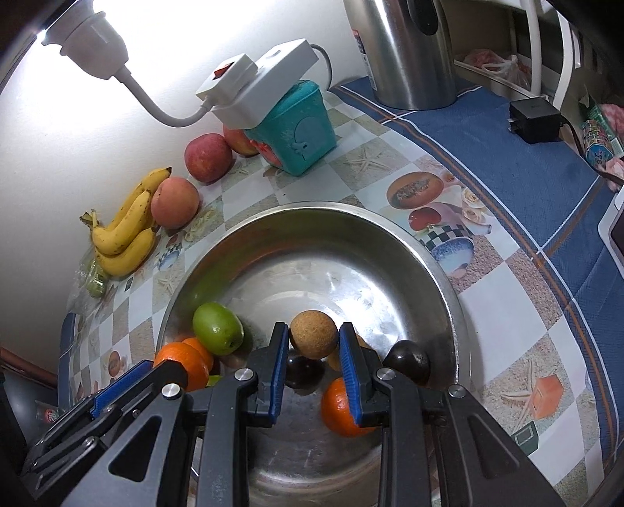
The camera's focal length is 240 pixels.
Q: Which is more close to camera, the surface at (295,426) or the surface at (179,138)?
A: The surface at (295,426).
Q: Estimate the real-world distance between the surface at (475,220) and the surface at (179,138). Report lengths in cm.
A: Roughly 43.2cm.
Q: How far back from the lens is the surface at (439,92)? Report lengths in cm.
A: Roughly 20.9cm.
